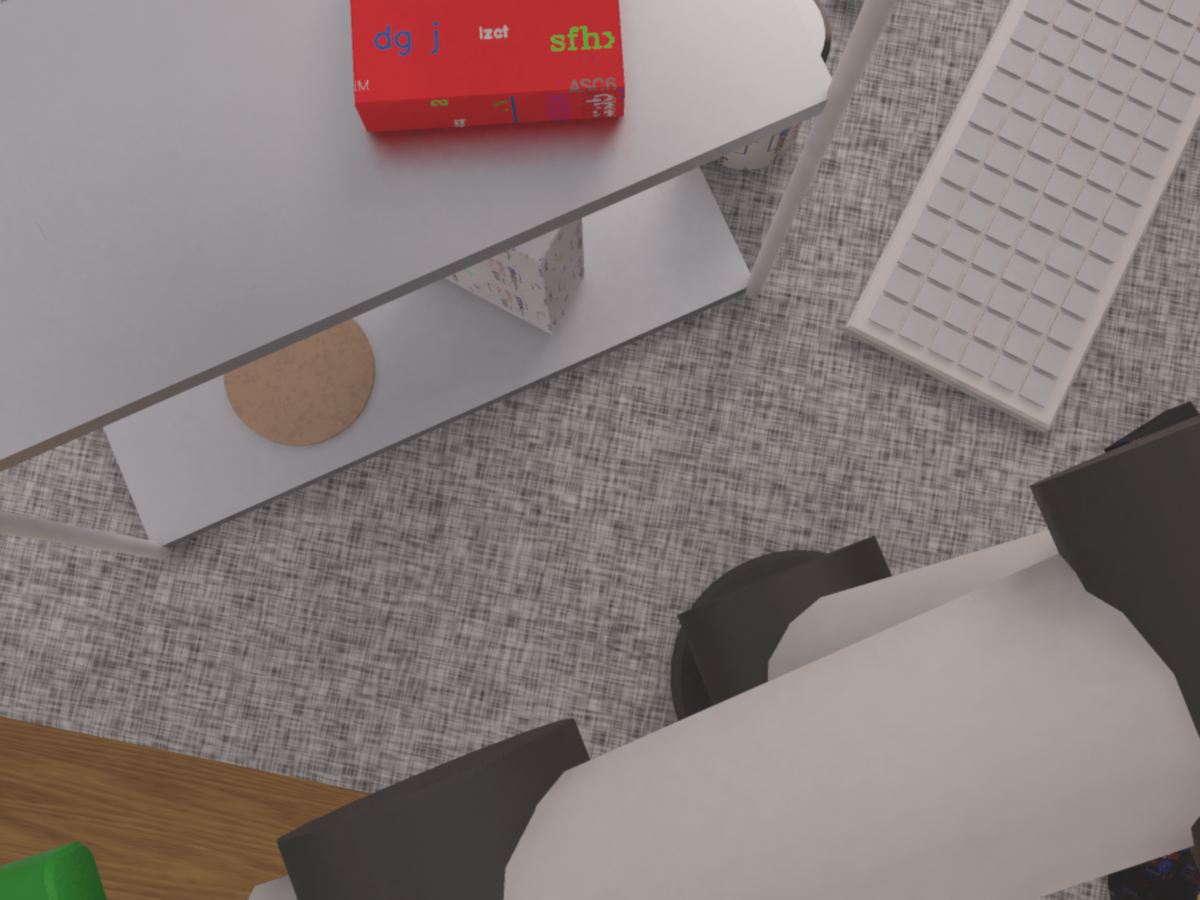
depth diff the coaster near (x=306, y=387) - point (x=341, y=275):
28 cm.
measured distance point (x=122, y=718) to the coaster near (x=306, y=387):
21 cm.
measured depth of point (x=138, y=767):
146 cm.
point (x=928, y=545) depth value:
80 cm.
